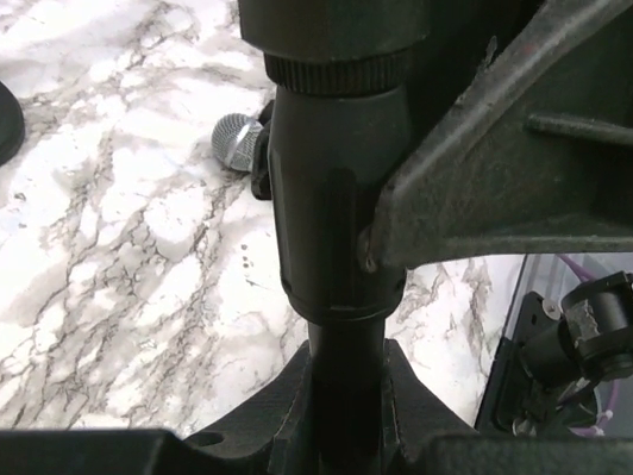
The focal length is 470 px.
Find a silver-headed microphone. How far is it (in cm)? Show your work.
Position in the image: (236, 133)
Edges: (228, 166), (241, 115)
Apparent size = √((241 - 228)² + (166 - 115)²) = 53 px
Actual size ≈ 4.8 cm
Distance = focal length × actual size / apparent size = 470 × 4.8 / 53 = 42.6 cm
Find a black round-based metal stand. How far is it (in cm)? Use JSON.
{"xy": [11, 127], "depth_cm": 34.8}
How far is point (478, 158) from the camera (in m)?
0.080
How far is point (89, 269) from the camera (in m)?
0.342
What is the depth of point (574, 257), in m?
0.676
